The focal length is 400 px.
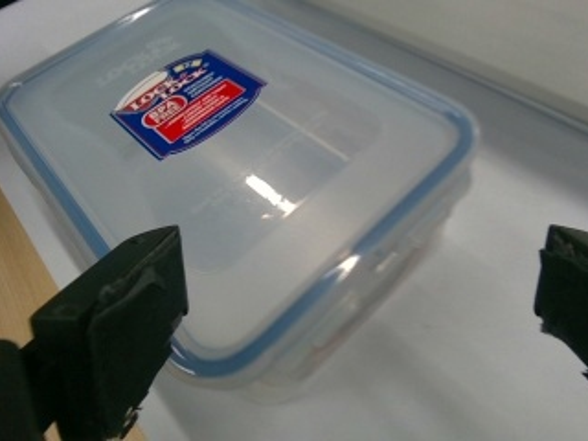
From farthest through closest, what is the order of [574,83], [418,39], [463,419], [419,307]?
[418,39] > [574,83] > [419,307] > [463,419]

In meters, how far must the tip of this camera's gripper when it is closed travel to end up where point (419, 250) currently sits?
0.08

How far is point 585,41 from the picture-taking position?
0.21 meters

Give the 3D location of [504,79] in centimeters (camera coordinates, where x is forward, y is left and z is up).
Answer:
(21.6, -11.9, 8.0)

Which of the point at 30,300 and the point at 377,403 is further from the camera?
the point at 30,300

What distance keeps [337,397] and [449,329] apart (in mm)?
53

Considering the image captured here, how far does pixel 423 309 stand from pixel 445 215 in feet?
0.16

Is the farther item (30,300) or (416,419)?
(30,300)

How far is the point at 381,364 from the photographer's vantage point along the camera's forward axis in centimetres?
15.8

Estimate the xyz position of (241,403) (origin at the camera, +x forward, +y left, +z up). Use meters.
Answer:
(0.162, 0.021, -0.074)

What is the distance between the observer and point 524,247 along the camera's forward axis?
17.0 centimetres

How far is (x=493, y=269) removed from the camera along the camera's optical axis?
167 mm

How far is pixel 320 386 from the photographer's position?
0.16 metres

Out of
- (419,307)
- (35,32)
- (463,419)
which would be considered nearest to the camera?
(463,419)

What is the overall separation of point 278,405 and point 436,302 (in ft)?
0.25

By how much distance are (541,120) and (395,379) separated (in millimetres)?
158

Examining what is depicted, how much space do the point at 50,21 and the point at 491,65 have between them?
37.4 cm

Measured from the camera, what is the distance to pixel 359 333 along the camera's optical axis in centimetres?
16.6

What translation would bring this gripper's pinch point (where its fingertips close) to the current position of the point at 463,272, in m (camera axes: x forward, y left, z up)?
(0.059, -0.057, -0.015)

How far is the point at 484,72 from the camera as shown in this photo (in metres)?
0.22

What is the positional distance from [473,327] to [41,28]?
41.9 centimetres

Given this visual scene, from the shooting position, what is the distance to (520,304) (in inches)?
6.18

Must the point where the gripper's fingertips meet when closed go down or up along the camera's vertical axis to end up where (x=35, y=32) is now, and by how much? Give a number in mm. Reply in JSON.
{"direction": "up", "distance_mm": 173}

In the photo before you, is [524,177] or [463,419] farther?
[524,177]

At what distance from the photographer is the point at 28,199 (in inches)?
9.96

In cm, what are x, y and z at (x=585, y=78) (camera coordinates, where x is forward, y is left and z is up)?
(19.7, -15.3, 7.5)

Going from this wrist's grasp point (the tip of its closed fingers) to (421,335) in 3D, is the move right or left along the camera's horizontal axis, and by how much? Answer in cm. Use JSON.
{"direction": "right", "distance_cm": 3.5}
